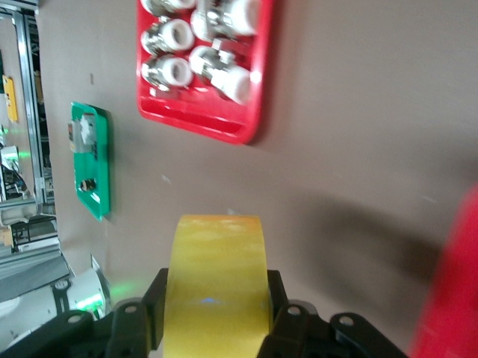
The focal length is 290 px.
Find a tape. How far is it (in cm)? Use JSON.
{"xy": [216, 307], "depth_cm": 12.9}
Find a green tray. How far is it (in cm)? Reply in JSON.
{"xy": [90, 167], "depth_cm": 96.0}
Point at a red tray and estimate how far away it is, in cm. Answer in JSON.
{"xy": [198, 111], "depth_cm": 47.2}
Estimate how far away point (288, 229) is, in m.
0.37
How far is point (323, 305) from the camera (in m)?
0.34
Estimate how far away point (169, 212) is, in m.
0.59
